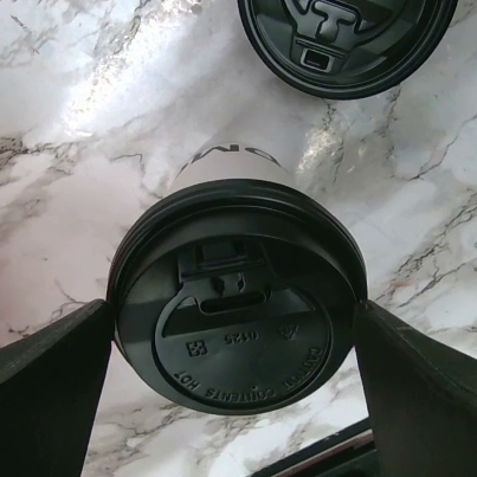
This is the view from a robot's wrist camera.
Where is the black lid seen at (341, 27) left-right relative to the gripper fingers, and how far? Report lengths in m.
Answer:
Right by 0.047 m.
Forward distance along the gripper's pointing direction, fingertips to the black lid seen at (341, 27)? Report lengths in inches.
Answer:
5.0 in.
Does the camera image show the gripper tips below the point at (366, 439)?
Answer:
No.
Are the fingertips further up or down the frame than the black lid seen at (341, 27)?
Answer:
Down.
